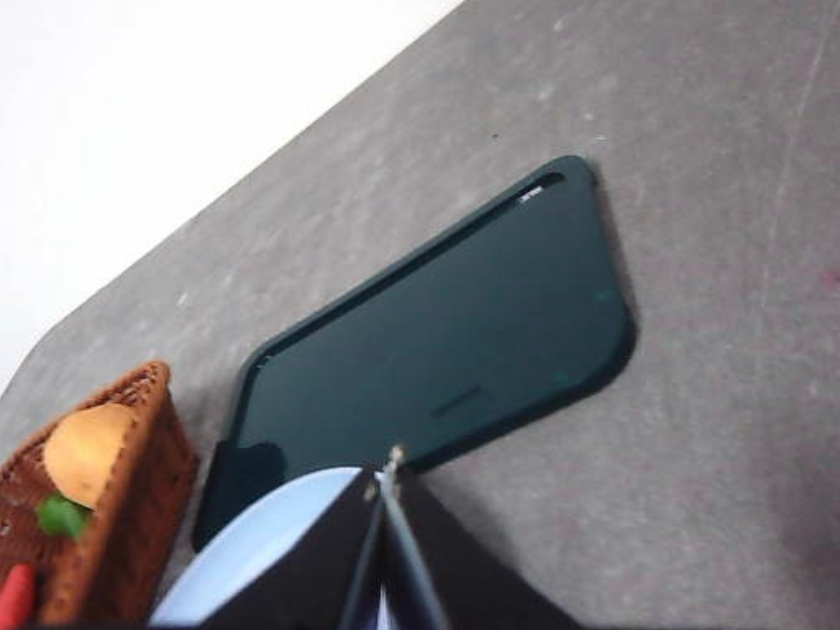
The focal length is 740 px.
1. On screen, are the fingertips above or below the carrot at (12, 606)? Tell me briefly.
In the shot, the fingertips are above the carrot at (12, 606).
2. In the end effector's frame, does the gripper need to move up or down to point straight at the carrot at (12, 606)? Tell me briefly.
Shift down.
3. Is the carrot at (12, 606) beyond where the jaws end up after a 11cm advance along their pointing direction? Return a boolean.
True
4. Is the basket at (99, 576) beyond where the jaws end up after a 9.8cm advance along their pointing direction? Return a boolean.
True
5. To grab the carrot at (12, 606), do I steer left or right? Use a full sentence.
The side of the gripper that the carrot at (12, 606) is on is the left.
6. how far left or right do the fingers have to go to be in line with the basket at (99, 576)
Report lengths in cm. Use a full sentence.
The off-center distance of the basket at (99, 576) from the gripper centerline is 14.4cm to the left.
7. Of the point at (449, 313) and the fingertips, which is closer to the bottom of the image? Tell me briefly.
The fingertips are nearer the bottom of the image than the point at (449, 313).
